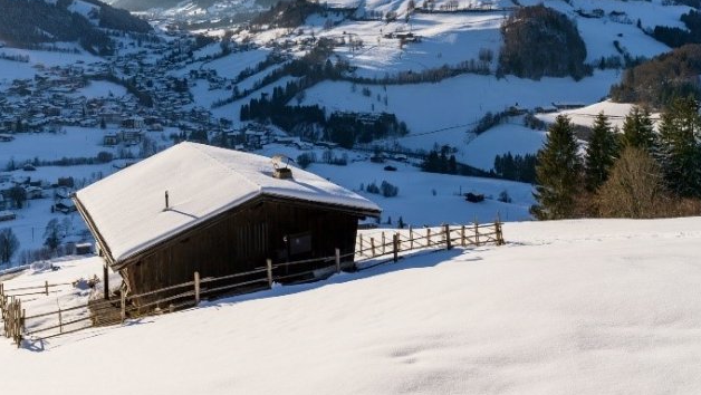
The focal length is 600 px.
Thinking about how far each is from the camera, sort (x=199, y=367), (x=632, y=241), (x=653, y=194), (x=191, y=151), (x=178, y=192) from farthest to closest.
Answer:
(x=653, y=194) → (x=191, y=151) → (x=178, y=192) → (x=632, y=241) → (x=199, y=367)

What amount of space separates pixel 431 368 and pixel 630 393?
8.47 feet

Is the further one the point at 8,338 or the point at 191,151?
the point at 191,151

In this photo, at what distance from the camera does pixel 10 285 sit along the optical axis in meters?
33.5

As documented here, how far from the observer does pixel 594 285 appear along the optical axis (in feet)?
42.0

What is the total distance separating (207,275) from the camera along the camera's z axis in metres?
22.2

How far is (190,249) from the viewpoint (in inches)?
857

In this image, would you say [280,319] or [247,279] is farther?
[247,279]

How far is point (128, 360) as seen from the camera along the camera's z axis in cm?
1326

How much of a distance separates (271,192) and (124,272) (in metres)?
6.14

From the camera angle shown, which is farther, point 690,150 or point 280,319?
point 690,150

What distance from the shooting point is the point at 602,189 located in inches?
1906

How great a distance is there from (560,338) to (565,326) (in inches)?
23.4

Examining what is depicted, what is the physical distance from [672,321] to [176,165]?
2211cm

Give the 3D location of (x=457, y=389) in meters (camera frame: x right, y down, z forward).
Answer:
(1.41, 2.60, 8.45)

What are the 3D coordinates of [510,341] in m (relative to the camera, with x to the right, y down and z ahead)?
(2.53, 2.30, 9.98)

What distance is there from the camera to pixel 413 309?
13.6 metres

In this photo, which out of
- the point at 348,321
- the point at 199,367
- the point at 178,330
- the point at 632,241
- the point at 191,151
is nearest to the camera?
the point at 199,367

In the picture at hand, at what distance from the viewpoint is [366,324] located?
13107mm

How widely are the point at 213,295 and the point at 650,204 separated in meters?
34.9

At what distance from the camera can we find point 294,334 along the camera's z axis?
1371 centimetres

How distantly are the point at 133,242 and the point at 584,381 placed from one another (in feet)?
54.4

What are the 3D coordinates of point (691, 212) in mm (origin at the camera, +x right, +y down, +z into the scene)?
(24201, 963, 44715)
